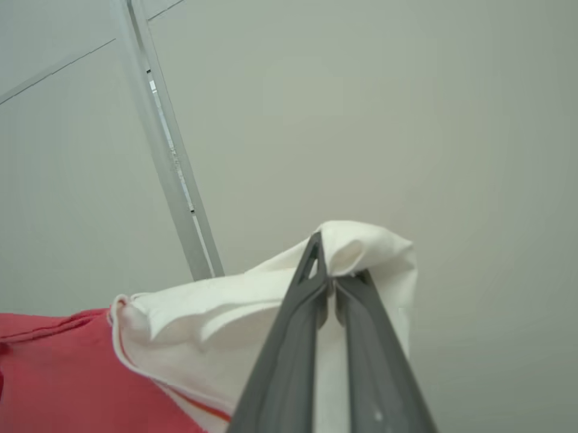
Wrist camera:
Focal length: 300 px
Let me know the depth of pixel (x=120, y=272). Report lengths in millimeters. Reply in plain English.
From the lens, pixel (x=120, y=272) is about 769 mm away.
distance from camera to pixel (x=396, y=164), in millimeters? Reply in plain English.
The camera sees pixel (x=396, y=164) at a depth of 500 mm.
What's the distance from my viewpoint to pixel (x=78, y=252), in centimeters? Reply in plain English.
Relative to the camera, pixel (x=78, y=252) sits at a depth of 79.4 cm.
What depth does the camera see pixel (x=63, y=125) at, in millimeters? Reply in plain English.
In camera coordinates, pixel (x=63, y=125) has a depth of 758 mm.
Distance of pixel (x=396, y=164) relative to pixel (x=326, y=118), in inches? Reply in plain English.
The segment joining pixel (x=326, y=118) and pixel (x=396, y=164) has a length of 5.9 in.
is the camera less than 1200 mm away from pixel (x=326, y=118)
yes
